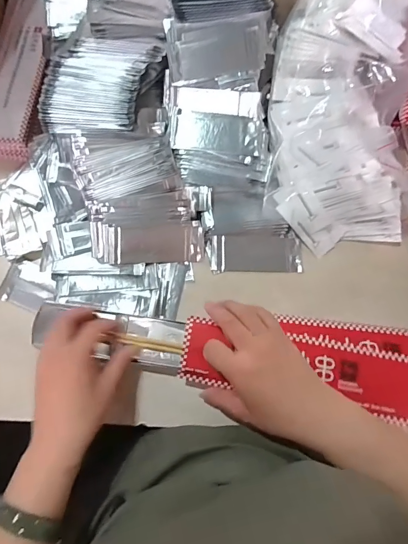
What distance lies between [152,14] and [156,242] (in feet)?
1.026

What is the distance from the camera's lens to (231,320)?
384 millimetres

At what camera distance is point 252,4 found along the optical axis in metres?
0.416

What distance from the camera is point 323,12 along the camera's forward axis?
1.332ft

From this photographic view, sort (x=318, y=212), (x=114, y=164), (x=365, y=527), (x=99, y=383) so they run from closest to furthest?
(x=365, y=527) < (x=99, y=383) < (x=114, y=164) < (x=318, y=212)

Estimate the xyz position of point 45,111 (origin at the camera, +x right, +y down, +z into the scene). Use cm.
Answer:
(-20.7, -20.9, 42.0)

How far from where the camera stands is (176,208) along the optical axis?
444 mm

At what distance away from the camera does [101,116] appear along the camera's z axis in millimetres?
426

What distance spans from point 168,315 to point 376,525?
279 millimetres

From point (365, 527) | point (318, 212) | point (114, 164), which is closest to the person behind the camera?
point (365, 527)

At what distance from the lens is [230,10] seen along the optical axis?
423 mm

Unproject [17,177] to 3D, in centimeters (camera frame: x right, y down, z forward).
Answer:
(-25.5, -12.9, 44.5)

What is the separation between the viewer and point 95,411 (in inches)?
13.69

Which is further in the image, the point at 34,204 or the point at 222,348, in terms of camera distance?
the point at 34,204

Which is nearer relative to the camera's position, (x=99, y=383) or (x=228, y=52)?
(x=99, y=383)

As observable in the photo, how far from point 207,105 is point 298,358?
335 millimetres

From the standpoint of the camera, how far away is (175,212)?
0.444 metres

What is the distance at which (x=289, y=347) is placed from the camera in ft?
1.226

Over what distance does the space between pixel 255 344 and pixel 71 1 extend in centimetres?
50.9

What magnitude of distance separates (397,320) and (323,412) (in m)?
0.208

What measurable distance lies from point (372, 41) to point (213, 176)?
0.821ft

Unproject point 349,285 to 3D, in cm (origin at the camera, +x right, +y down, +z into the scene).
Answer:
(19.2, 1.5, 48.4)

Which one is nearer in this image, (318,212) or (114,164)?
(114,164)
